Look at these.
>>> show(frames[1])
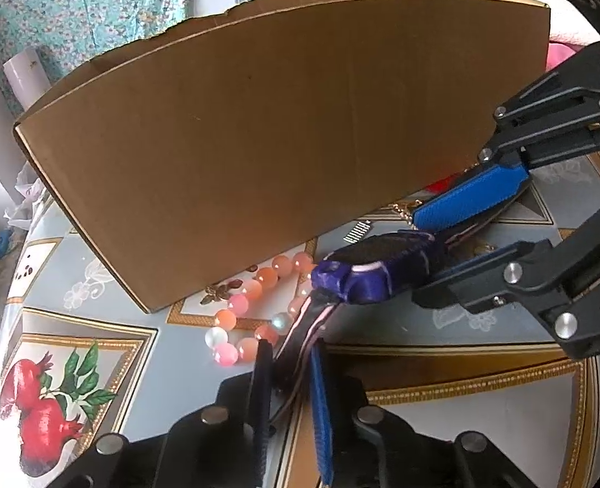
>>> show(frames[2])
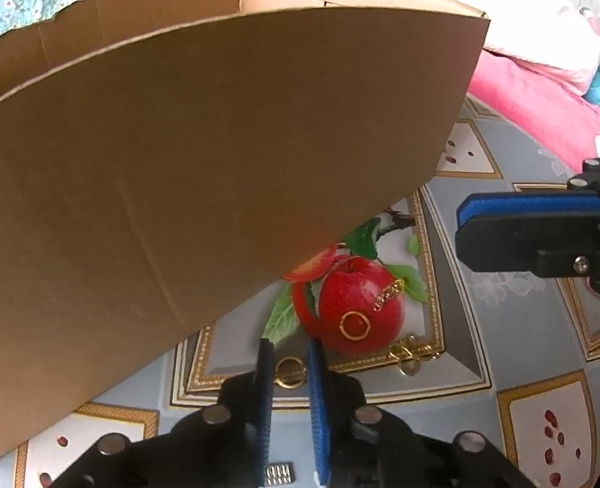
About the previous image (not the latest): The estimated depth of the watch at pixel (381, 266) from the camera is 11.3cm.
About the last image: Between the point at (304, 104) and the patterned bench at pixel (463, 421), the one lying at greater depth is the patterned bench at pixel (463, 421).
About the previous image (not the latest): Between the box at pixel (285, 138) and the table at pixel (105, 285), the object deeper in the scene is the table.
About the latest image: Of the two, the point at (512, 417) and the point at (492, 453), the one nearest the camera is the point at (492, 453).
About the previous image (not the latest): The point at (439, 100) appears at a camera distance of 15.5cm.
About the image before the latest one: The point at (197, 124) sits 10.9cm from the camera.
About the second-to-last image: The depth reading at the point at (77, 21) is 121.4cm.
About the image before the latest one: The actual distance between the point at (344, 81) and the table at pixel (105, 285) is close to 17.2cm.
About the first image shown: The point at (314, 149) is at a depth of 14.0cm.
